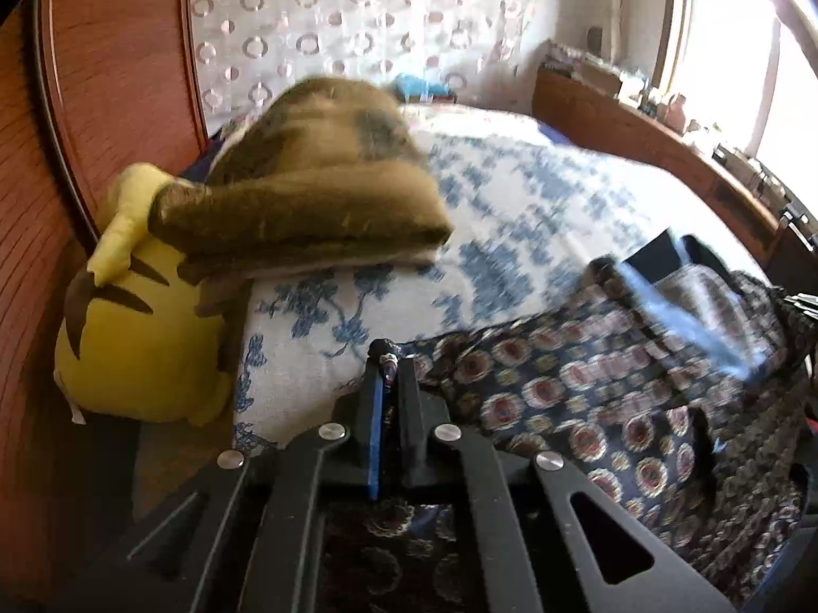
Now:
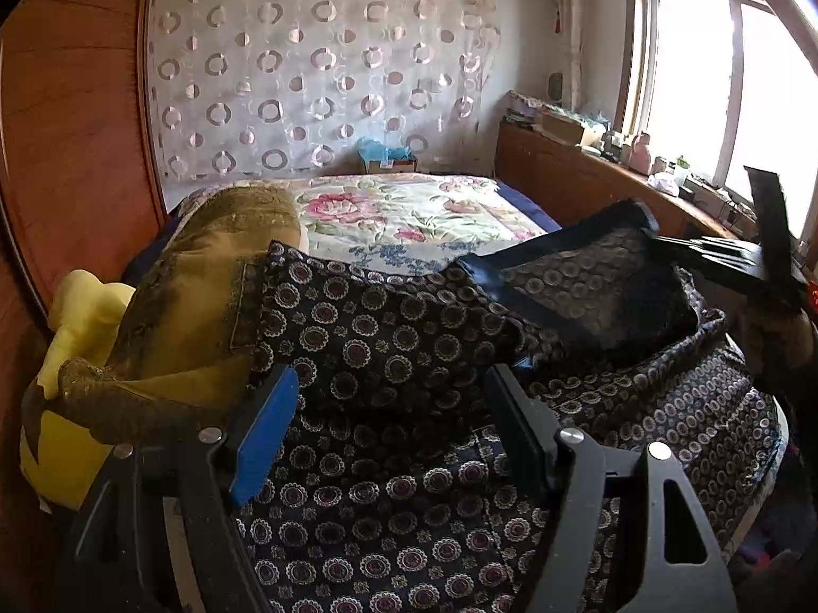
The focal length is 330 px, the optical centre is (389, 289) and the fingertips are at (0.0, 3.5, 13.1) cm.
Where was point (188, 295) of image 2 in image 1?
[311, 131]
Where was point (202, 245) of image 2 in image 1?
[311, 104]
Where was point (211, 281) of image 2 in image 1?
[332, 123]
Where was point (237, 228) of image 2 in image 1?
[338, 99]
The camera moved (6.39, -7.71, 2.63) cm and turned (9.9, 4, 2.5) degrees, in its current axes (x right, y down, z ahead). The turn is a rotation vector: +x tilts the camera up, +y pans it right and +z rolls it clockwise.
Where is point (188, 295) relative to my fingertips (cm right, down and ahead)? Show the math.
Match in image 1: (311, 131)
Lens distortion: too large to triangulate
Depth by eye: about 19.7 cm
Right of the camera: about -13.9 cm
Down from the camera: about 0.4 cm
From the fingertips = (right, down, depth) - fingertips = (-13.9, 0.4, 19.7) - (0.0, 3.5, 13.1) = (-13.9, -3.1, 6.6) cm
Between the fingers? no
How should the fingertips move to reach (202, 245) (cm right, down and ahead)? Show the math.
Match in image 1: (311, 104)
Lens distortion: too large to triangulate
Depth by eye: about 24.8 cm
Right of the camera: about -16.0 cm
Down from the camera: about -3.8 cm
From the fingertips = (right, down, depth) - fingertips = (-16.0, -3.8, 24.8) - (0.0, 3.5, 13.1) = (-16.0, -7.3, 11.7) cm
Between the fingers? no
